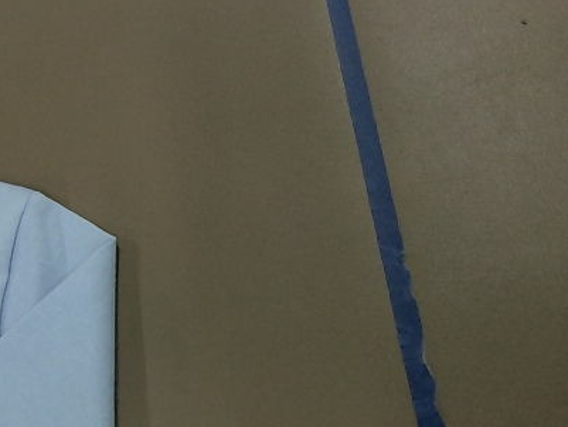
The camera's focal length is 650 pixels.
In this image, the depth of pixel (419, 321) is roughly 26.0 centimeters.
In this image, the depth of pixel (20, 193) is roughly 32.9 centimeters.
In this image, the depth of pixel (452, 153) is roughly 27.8 centimeters.
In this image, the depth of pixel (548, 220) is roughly 25.9 centimeters.
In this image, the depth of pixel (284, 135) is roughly 30.3 centimeters.
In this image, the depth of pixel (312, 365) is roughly 26.6 centimeters.
